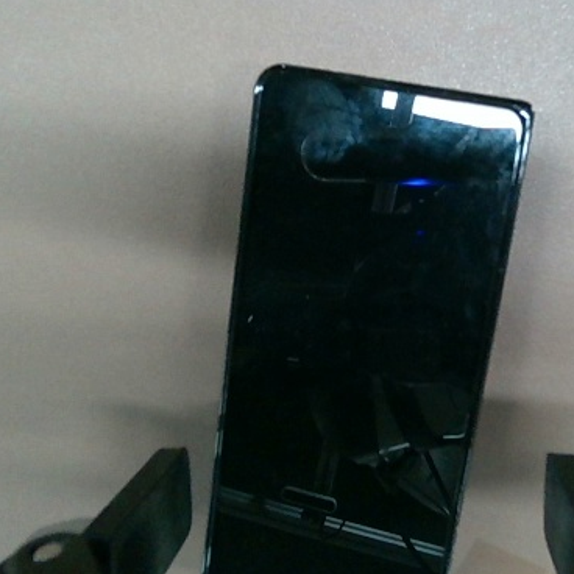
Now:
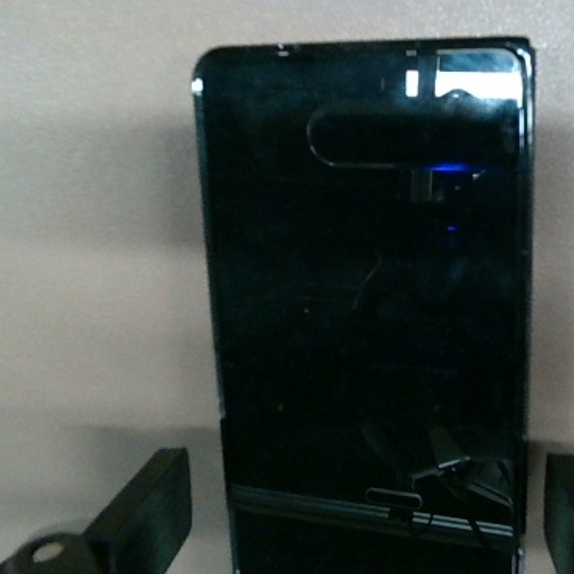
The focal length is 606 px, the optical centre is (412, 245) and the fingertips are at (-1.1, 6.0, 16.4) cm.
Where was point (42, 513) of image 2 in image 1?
[46, 487]
